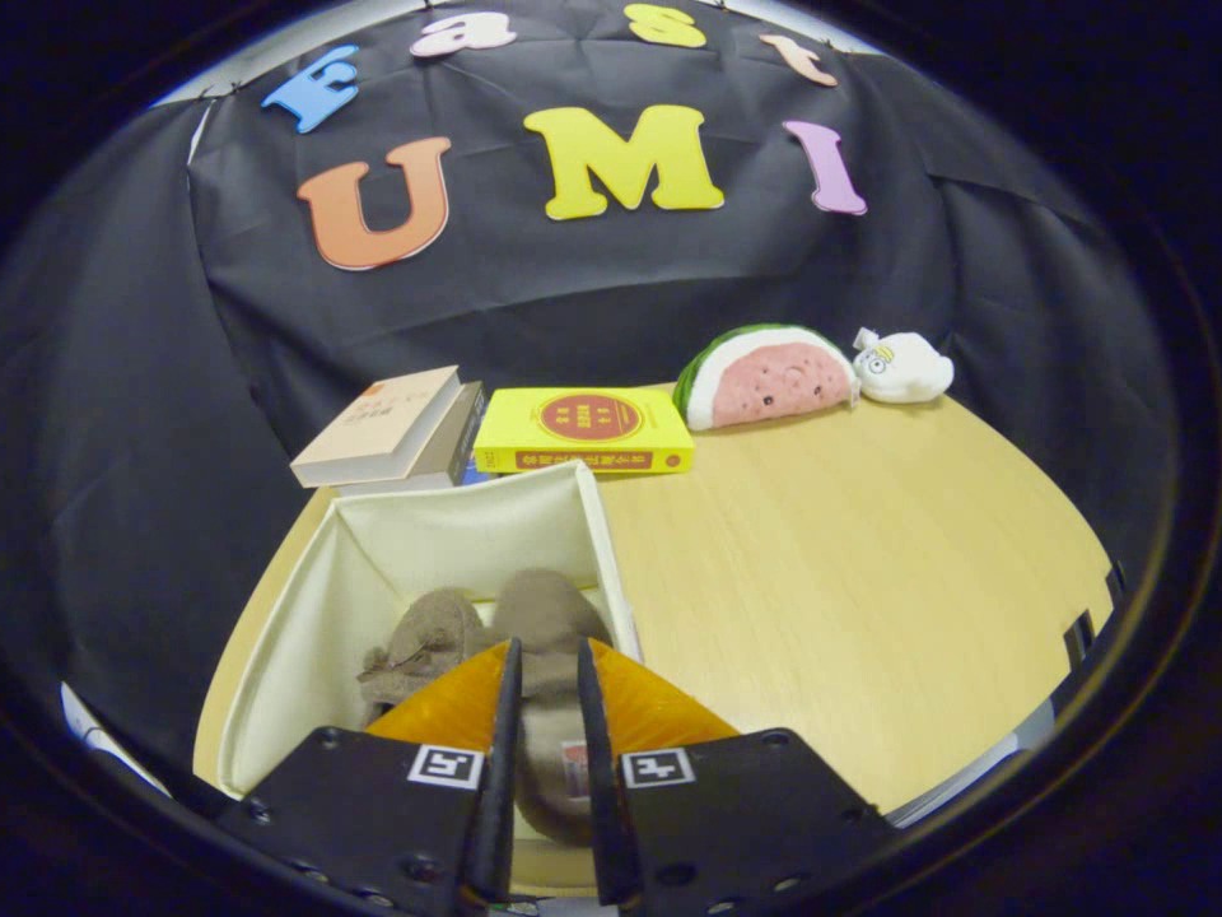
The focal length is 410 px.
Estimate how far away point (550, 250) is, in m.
0.685
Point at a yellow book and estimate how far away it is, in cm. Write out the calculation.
Location: (584, 431)
Endpoints: (479, 431), (688, 431)
Size in pixels = 688 - 479 = 209 px
Actual size ≈ 26.0 cm
Distance from the camera = focal length * actual size / size in pixels = 410 * 26.0 / 209 = 51.0 cm
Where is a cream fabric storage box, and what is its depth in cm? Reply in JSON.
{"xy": [315, 611], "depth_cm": 21.6}
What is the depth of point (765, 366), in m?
0.500
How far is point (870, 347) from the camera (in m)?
0.549
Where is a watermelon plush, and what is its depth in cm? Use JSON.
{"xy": [766, 376], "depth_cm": 50.2}
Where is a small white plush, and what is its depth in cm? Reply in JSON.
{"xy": [903, 367], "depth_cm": 47.3}
